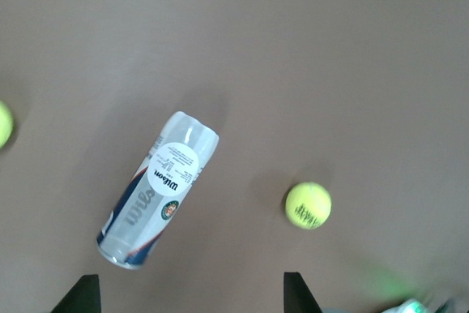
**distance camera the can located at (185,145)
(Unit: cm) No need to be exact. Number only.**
40

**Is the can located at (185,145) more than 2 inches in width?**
yes

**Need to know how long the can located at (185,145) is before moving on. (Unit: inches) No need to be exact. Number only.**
8

